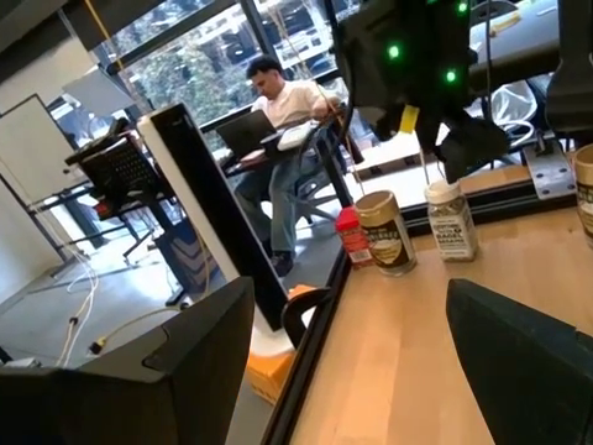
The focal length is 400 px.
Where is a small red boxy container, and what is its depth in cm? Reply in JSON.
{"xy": [346, 224], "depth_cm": 59.4}
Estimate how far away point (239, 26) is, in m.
3.25
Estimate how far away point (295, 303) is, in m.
0.55
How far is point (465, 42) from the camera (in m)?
0.36
